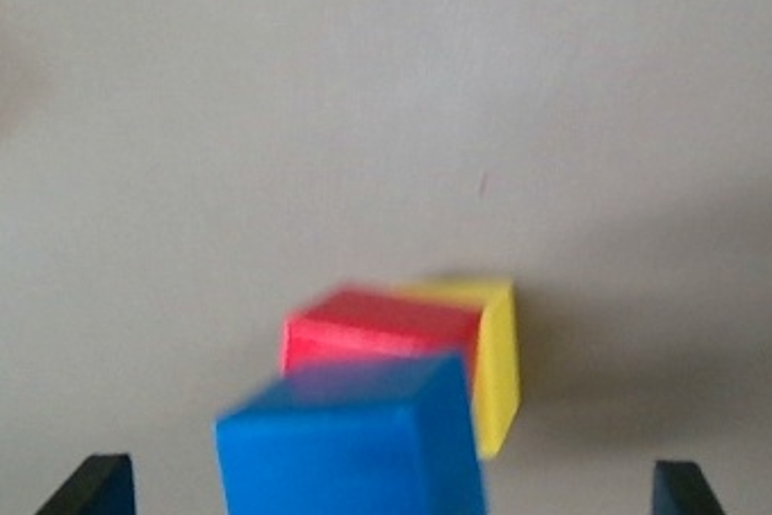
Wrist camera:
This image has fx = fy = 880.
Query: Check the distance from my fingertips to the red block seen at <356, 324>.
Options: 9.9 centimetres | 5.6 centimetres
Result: 9.9 centimetres
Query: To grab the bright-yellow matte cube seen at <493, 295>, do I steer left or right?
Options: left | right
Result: right
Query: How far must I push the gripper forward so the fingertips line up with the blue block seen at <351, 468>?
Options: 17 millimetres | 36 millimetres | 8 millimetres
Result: 36 millimetres
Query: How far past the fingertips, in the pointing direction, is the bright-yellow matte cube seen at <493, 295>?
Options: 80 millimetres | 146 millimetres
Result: 146 millimetres
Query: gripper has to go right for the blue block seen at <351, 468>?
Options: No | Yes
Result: No
